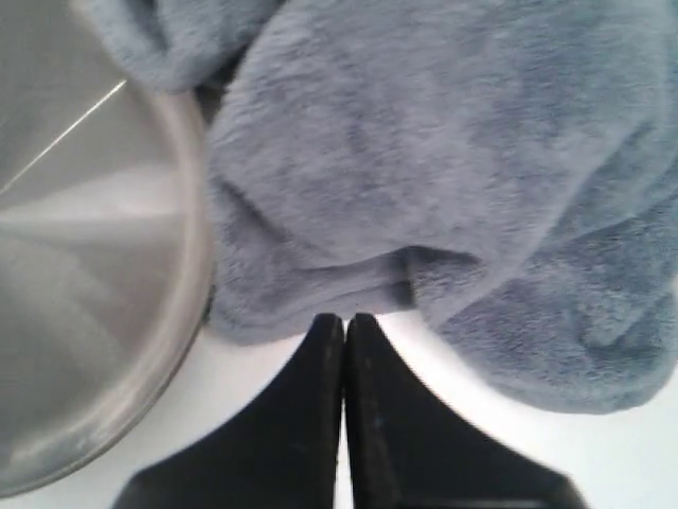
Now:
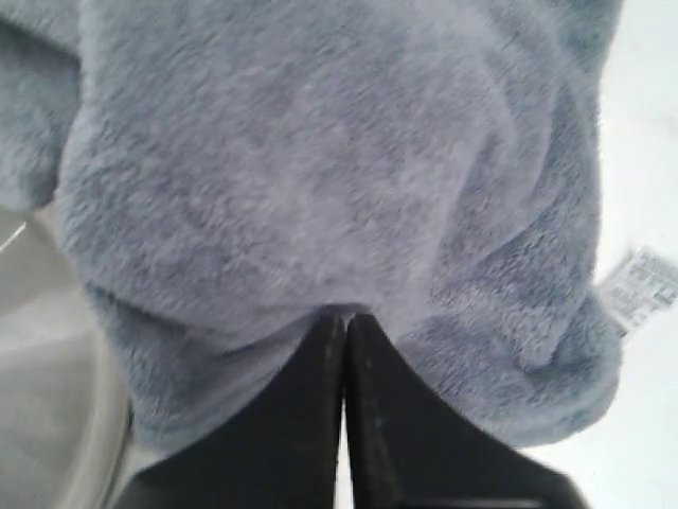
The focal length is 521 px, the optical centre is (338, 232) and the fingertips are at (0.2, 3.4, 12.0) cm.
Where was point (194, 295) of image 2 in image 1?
[321, 213]
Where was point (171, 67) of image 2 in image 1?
out of view
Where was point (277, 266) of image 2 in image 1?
[414, 204]
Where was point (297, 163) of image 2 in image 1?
[467, 108]
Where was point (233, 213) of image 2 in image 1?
[395, 145]
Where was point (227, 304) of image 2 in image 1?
[346, 228]
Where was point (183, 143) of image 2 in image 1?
[377, 66]
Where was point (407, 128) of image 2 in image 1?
[579, 96]
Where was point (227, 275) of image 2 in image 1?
[361, 201]
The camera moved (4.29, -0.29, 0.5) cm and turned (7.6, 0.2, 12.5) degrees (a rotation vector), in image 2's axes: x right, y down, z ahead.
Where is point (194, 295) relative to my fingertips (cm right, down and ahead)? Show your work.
Same point in image 1: (321, 213)
Lens distortion: small
With the camera's turn undone = (321, 213) rotated by (-7.6, -0.2, -12.5) degrees = (323, 286)
Parallax in x = 323 - 194 = 129 px
Pixels from centre = 323 - 338 = -15 px
Depth = (focal length * move right - pixels from centre * move ahead) / parallax = (521 * 4.29 - (-15) * 0.5) / 129 = (2235.09 - (-7.5)) / 129 = 2242.59 / 129 = 17.4 cm
Right of the camera = (x - centre x) * depth / focal length = (194 - 338) * 17.4 / 521 = -4.8 cm
Down from the camera = (y - centre y) * depth / focal length = (295 - 232) * 17.4 / 521 = 2.1 cm
From the fingertips = (right, down, depth) - fingertips = (-4.8, 2.1, 17.4) - (0.2, 3.4, 12.0) = (-5.0, -1.3, 5.4) cm
Is that point where the fingertips would close? no
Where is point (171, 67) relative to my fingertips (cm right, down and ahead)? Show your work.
Same point in image 1: out of view, so can't triangulate
Estimated depth: about 13.5 cm
Right of the camera = (x - centre x) * depth / focal length = (171 - 338) * 13.5 / 521 = -4.3 cm
Down from the camera = (y - centre y) * depth / focal length = (67 - 232) * 13.5 / 521 = -4.3 cm
From the fingertips = (right, down, depth) - fingertips = (-4.3, -4.3, 13.5) - (0.2, 3.4, 12.0) = (-4.5, -7.7, 1.5) cm
Is that point where the fingertips would close? no
